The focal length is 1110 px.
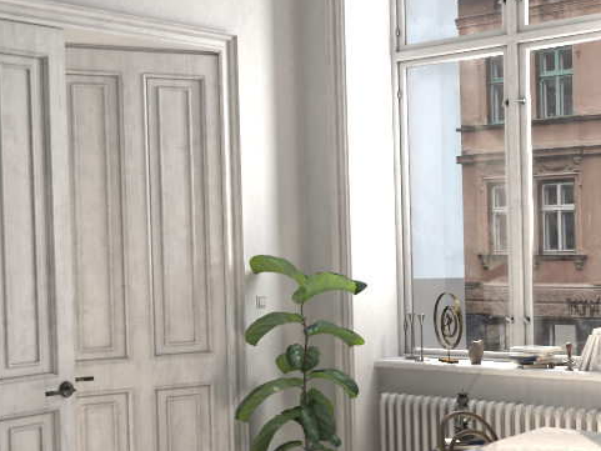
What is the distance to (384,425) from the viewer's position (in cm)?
675

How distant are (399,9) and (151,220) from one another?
2.16 meters

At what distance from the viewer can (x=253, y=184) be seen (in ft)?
22.0

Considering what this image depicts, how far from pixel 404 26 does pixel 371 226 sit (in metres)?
1.31

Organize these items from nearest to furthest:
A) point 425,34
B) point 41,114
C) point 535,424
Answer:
point 41,114, point 535,424, point 425,34

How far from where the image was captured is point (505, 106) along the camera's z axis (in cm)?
663

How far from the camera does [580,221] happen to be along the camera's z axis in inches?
249

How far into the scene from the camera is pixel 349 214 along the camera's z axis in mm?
6802

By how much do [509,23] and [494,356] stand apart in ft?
6.57

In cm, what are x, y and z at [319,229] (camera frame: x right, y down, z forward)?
(12, 2, 696)

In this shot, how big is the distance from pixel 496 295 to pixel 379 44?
1.76 meters

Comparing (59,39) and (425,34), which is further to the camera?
(425,34)

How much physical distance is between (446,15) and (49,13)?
2538mm

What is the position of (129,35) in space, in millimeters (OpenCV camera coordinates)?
(-912, -1013, 5999)

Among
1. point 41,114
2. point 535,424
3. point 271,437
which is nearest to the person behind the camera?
point 41,114

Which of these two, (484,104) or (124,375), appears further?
(484,104)

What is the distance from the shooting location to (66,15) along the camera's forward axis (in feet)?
18.7

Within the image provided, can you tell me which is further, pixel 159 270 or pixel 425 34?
pixel 425 34

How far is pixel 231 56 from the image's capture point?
6555 millimetres

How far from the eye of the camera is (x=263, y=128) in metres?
6.77

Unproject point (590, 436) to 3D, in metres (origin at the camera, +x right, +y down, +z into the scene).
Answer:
(1.32, 0.96, 4.96)

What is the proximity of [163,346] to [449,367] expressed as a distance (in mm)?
1693

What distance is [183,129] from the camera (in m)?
6.44
